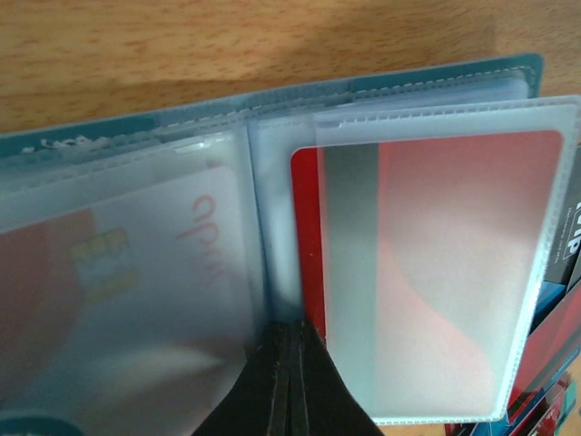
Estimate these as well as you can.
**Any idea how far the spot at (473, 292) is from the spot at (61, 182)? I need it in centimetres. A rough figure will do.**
Roughly 9 centimeters.

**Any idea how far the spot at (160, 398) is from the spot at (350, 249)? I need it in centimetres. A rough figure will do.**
Roughly 5 centimeters.

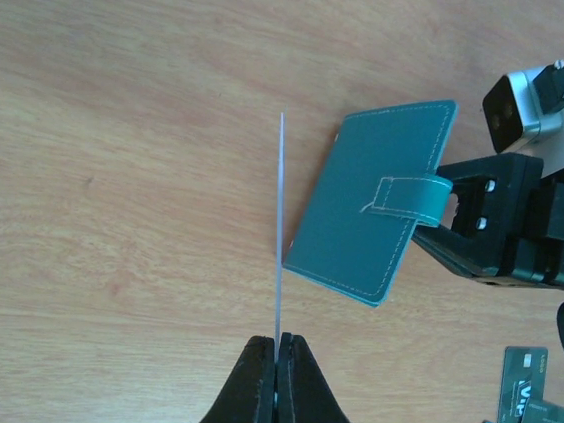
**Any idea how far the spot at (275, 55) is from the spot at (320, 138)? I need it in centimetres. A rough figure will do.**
Roughly 6 centimeters.

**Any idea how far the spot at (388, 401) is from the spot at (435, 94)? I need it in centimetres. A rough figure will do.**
Roughly 23 centimeters.

